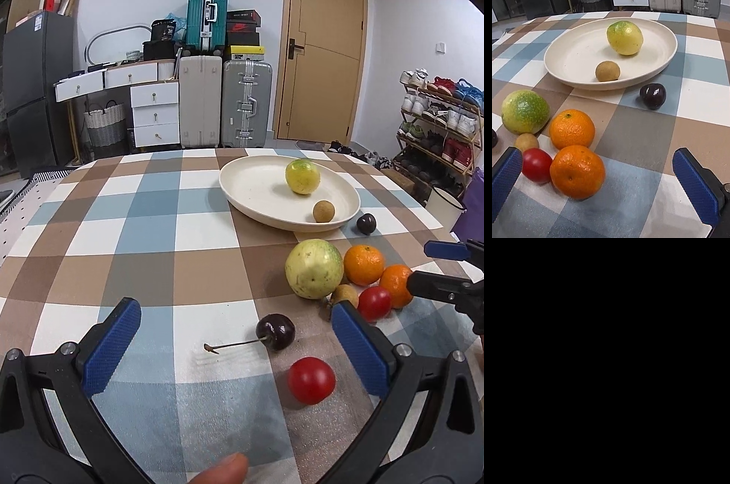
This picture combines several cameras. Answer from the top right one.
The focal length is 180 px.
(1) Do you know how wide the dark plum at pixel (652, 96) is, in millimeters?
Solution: Roughly 26 millimeters.
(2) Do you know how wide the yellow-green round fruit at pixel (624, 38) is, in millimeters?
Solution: Roughly 50 millimeters.
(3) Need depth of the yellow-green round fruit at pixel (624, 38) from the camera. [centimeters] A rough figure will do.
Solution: About 24 centimeters from the camera.
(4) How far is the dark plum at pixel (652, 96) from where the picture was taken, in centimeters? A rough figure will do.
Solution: Around 18 centimeters.
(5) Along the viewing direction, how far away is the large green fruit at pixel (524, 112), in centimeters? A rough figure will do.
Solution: Depth: 16 centimeters.
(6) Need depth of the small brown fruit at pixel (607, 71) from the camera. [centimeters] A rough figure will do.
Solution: The camera is 21 centimeters from the small brown fruit at pixel (607, 71).
